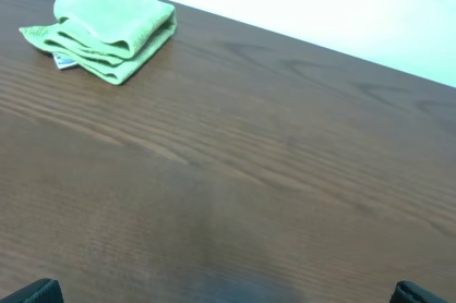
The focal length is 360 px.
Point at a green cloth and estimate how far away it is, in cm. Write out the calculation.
Position in the image: (115, 26)
Edge pixels: (54, 3), (156, 51)
Apparent size = sqrt((156 - 54)^2 + (51 - 3)^2) = 113 px
Physical size: about 12.5 cm
Distance from the camera = focal length * physical size / apparent size = 360 * 12.5 / 113 = 39.8 cm
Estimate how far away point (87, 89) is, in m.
0.36
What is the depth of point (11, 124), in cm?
29.9
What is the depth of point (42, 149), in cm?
28.9
